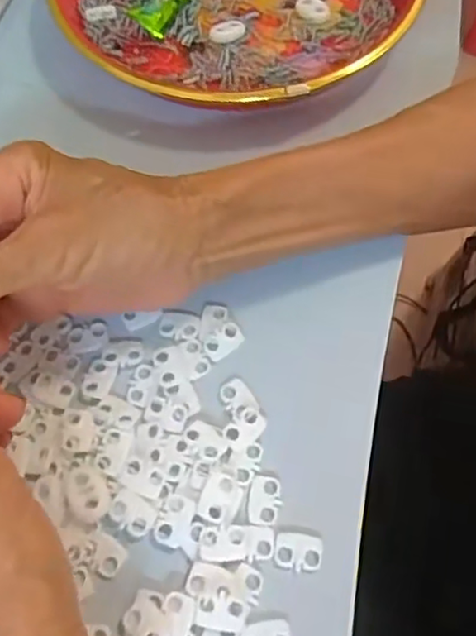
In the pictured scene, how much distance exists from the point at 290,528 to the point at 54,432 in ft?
0.339

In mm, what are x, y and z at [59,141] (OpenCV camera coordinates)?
(-99, -98, 349)

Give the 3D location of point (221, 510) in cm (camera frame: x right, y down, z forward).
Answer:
(-0.6, 7.4, 26.2)

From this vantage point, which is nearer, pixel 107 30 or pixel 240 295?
pixel 240 295

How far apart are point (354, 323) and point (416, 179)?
7.1cm

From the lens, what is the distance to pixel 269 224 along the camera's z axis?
10.57 inches

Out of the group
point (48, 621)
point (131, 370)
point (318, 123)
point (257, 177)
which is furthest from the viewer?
point (318, 123)

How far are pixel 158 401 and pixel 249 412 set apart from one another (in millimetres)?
39

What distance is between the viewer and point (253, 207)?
262mm

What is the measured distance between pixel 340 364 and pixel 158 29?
0.219 meters

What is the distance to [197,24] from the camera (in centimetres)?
36.8

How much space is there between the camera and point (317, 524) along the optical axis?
26.2cm

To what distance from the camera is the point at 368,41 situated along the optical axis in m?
0.357

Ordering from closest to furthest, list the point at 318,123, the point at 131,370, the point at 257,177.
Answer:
the point at 257,177 → the point at 131,370 → the point at 318,123

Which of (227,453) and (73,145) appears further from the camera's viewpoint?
(73,145)

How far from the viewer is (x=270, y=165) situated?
10.39 inches

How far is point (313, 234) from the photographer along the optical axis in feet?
0.911

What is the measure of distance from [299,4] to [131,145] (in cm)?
13.5

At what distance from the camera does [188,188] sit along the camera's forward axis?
253 millimetres

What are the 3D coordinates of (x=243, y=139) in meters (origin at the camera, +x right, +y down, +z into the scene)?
(0.003, -0.098, 0.342)

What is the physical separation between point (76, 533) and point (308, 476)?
9.3 cm

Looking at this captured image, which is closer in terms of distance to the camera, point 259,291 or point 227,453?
point 227,453

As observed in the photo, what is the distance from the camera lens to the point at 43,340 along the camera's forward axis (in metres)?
0.296
